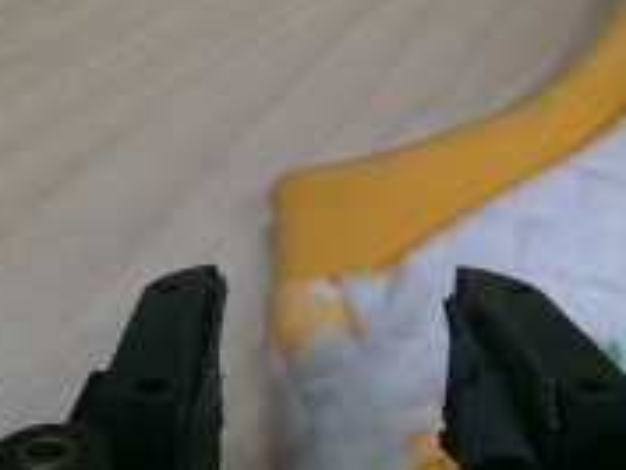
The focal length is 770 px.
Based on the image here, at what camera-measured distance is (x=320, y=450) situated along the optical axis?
0.13m

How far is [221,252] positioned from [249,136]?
0.03 m

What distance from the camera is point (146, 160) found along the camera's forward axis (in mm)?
159

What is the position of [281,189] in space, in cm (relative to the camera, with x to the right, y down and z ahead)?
(-0.6, -0.8, 14.6)

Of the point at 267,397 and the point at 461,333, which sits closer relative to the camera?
the point at 461,333

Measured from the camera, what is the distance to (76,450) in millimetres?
68

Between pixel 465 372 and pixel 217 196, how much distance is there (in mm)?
78

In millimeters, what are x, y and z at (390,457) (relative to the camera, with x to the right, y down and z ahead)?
(12, 35, 119)

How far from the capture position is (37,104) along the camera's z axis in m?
0.16

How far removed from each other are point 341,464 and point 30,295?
6.7 centimetres

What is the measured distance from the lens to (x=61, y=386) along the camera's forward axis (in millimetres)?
136

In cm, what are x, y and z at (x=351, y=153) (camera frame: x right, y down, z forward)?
(0.8, -1.7, 16.5)

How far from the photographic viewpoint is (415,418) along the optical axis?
11.4 centimetres

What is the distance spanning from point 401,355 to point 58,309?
0.07 meters

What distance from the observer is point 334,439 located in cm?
12.6

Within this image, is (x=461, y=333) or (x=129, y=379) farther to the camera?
(x=461, y=333)

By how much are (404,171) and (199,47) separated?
0.06 m

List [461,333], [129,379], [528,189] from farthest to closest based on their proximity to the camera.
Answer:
[528,189] → [461,333] → [129,379]

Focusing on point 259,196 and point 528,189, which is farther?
point 259,196

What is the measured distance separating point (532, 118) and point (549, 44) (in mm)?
42

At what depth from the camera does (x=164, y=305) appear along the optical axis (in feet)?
0.29

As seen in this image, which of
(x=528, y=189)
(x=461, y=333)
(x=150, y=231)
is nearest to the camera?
(x=461, y=333)

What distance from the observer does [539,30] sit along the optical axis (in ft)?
0.61
